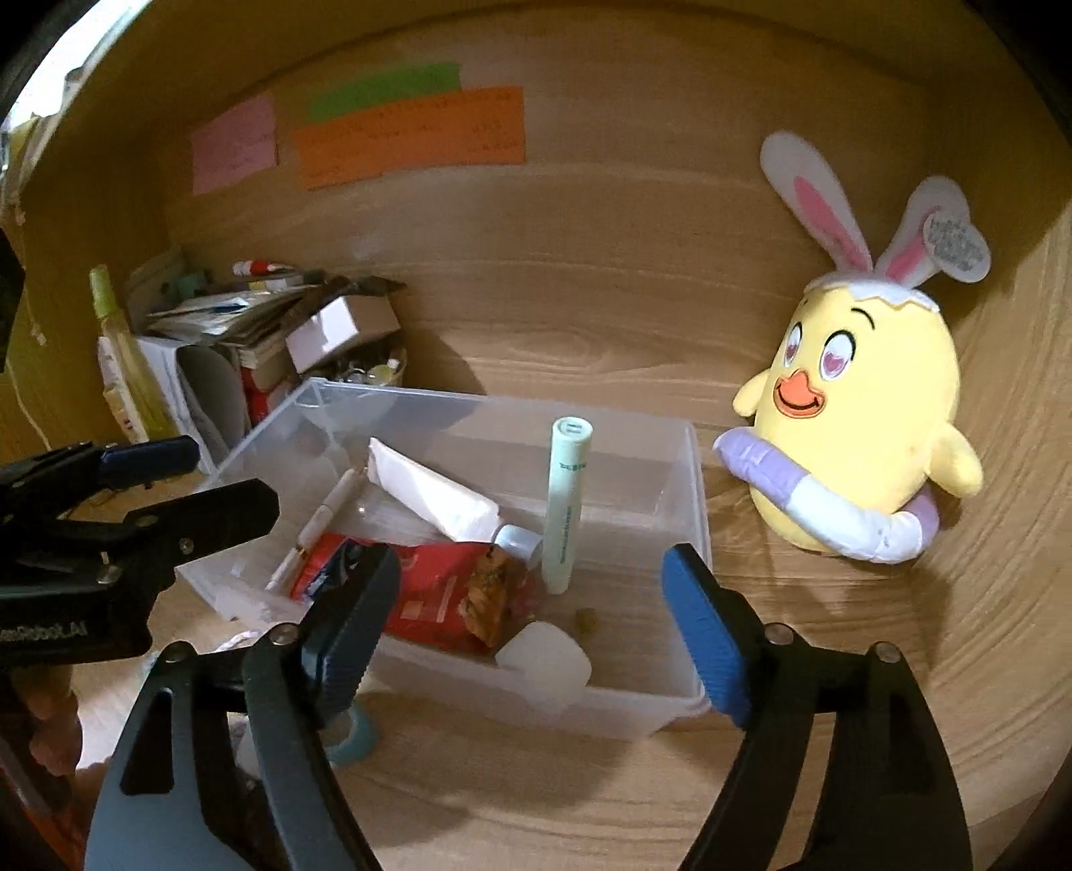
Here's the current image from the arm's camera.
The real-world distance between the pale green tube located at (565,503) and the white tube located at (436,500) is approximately 0.109 m.
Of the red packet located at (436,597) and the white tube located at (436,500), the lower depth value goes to the red packet.
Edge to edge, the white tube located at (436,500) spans 0.031 m.
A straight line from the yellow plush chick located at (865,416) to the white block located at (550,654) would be 0.190 m long.
